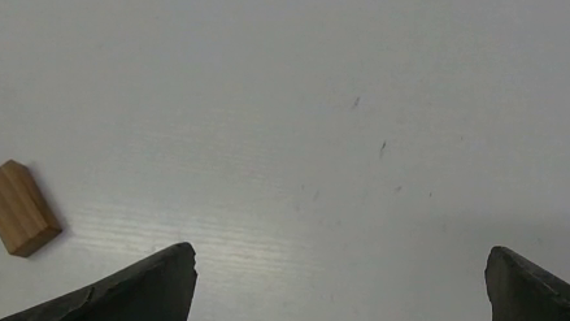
Input: Side offset from my fingertips to the tan block at x=17, y=208, in cm?
Output: About 21.3 centimeters left.
Input: Question for the scene: gripper goes 20 centimeters ahead in its facing direction — is the tan block at x=17, y=208 still beyond it? Return a boolean.
Output: False
